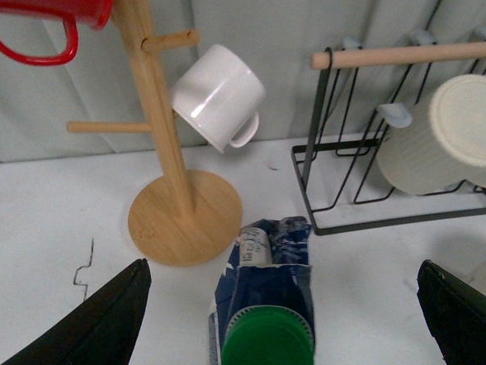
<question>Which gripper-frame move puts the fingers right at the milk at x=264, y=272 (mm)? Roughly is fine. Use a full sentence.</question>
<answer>Relative to the jaws and in their own frame, the milk at x=264, y=272 is 3 millimeters left, 12 millimeters down and 9 millimeters forward.</answer>
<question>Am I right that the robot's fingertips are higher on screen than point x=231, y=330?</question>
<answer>Yes.</answer>
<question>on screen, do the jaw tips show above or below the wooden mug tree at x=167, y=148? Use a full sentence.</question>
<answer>The jaw tips appear below the wooden mug tree at x=167, y=148 in the frame.</answer>
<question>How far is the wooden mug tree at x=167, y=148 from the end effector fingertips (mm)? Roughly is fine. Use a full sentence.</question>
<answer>From the end effector fingertips to the wooden mug tree at x=167, y=148 it is 198 millimeters.</answer>
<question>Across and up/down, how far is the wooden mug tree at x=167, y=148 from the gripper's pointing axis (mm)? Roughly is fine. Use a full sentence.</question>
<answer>The sideways and vertical offset from the gripper's axis to the wooden mug tree at x=167, y=148 is 76 millimeters left and 35 millimeters down.</answer>
